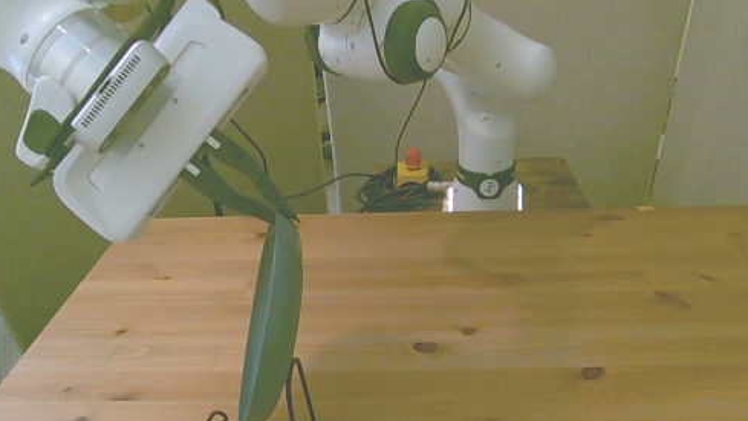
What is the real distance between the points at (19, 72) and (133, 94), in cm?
8.0
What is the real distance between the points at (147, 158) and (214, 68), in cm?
9.0
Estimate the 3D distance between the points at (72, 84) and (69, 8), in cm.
5.8
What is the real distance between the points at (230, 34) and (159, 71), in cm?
6.3
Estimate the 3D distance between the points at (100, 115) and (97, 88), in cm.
2.1
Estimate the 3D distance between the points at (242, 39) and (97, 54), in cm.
10.7
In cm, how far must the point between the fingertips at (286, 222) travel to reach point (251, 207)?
3.3
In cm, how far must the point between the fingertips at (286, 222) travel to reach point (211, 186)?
6.8
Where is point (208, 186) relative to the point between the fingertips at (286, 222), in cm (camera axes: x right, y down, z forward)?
-6.0, -2.9, -2.1
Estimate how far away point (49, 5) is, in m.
0.444
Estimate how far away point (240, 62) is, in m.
0.480
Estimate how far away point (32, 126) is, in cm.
45.2
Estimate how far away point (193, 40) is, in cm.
47.7
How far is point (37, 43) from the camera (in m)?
0.442
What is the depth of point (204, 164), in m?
0.490
